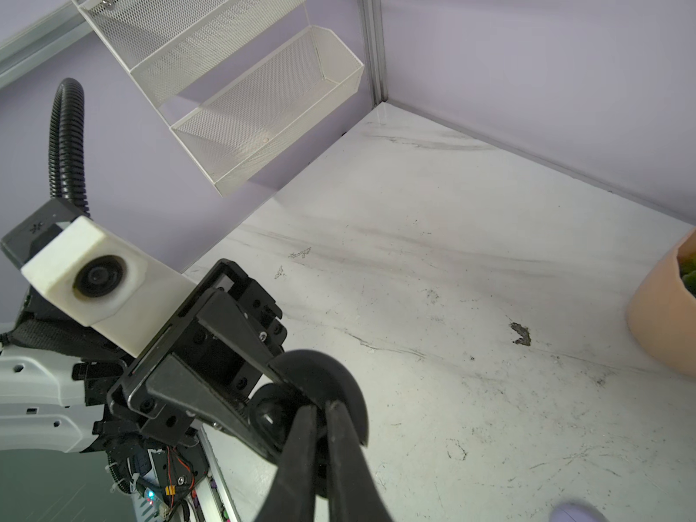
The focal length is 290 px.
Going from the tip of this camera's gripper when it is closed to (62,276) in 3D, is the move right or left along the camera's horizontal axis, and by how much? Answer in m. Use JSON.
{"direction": "left", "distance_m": 0.097}

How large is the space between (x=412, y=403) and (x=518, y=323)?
18.1 cm

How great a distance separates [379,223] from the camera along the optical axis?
0.568 metres

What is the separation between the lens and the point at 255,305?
0.203 metres

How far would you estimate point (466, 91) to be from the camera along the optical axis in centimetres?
61.1

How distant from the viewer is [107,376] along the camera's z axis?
234 millimetres

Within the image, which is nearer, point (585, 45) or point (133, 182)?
point (585, 45)

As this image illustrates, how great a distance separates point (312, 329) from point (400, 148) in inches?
16.35

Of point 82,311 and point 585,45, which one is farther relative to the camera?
point 585,45

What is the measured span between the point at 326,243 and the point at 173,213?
31.8 centimetres

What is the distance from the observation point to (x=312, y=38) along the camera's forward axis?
1.810 ft

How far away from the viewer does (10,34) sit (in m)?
0.315

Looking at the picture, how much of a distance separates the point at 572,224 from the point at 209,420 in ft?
1.832

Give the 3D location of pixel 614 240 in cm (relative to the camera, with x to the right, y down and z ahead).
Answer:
(38.3, -2.9, 46.8)

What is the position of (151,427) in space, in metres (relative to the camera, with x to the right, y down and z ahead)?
(-0.111, 0.088, 0.156)

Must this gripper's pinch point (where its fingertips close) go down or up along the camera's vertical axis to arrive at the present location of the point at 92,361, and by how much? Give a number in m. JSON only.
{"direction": "down", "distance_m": 0.029}

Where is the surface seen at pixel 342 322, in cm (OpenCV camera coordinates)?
(-1.2, 9.3, 48.6)

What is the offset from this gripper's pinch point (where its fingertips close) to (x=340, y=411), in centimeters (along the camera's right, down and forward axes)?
(0.8, -0.6, -0.6)

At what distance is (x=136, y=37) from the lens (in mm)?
378

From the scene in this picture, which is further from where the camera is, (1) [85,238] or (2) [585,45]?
(2) [585,45]

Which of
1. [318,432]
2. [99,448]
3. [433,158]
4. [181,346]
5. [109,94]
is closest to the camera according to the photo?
[318,432]

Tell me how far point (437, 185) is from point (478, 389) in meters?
0.343

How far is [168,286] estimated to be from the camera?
0.161 meters

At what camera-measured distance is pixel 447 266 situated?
499 millimetres

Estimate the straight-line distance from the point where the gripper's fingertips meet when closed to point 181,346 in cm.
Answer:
10.3

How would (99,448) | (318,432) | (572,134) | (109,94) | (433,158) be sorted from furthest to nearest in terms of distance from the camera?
(433,158)
(572,134)
(109,94)
(99,448)
(318,432)

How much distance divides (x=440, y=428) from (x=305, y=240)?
1.200ft
